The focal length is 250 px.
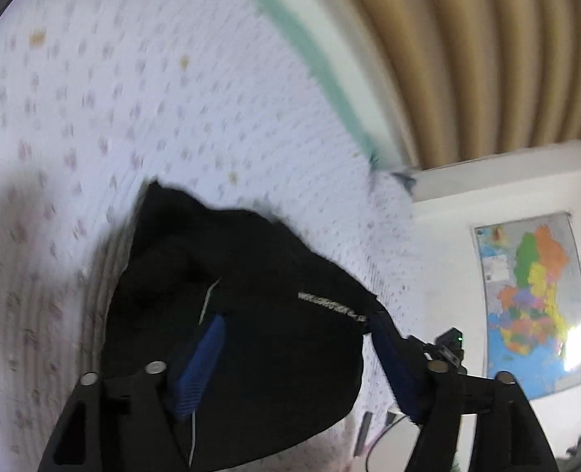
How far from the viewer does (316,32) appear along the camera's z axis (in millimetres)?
583

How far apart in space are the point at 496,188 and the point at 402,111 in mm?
577

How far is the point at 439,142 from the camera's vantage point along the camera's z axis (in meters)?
0.913

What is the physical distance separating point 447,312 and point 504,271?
1.174 ft

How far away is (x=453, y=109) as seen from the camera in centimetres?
73.9

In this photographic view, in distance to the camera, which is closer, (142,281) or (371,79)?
(142,281)

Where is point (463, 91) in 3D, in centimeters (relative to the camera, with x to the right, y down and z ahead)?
(61.5, -53.6, 65.4)

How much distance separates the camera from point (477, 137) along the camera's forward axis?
823 millimetres

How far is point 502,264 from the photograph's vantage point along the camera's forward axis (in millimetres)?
891

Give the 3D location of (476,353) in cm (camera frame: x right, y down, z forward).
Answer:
(83.7, 52.2, 83.2)

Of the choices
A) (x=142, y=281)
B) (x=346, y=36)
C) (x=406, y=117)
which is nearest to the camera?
(x=142, y=281)

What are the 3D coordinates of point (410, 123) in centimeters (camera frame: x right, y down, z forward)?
(46.7, -45.0, 85.6)

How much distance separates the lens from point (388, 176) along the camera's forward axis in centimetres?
96.1

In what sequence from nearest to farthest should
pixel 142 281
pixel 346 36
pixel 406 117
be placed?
pixel 142 281
pixel 346 36
pixel 406 117

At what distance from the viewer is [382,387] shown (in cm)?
69.7

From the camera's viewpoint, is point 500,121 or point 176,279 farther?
point 500,121

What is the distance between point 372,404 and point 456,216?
0.960 m

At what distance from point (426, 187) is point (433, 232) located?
0.779ft

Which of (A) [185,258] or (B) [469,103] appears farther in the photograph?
(B) [469,103]

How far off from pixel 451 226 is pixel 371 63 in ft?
2.823

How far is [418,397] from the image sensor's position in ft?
0.192

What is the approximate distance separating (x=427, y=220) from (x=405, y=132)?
1.601 feet

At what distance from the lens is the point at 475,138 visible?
83.1cm
